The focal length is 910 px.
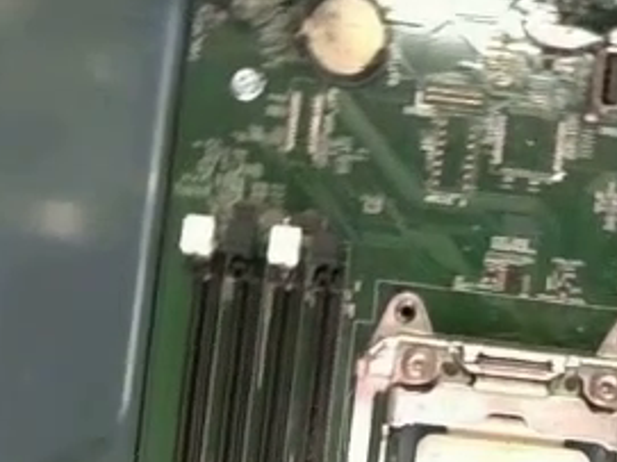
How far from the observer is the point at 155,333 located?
0.232 meters

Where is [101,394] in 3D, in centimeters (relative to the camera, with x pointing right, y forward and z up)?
(-4.6, 20.9, -3.7)

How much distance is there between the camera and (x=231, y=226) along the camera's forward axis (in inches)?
8.46

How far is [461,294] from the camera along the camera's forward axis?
224 mm

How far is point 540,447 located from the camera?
210 mm

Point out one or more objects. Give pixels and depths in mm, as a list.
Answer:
- motherboard socket (392, 363): 221 mm

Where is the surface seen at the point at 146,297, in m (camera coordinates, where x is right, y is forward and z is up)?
(-0.039, 0.230, -0.017)

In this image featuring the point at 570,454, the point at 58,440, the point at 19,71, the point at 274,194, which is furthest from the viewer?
the point at 274,194

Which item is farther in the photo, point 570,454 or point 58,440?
point 570,454

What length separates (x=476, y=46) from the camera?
22.8cm

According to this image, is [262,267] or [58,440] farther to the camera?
[262,267]

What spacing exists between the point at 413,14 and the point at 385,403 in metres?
0.098

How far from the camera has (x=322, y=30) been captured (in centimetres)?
22.8

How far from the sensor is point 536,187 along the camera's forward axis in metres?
0.223

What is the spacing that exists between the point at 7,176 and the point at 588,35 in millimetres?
142

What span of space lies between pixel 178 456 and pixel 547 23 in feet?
0.466

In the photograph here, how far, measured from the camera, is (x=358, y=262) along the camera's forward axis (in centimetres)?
22.8

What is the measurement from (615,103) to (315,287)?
85 mm
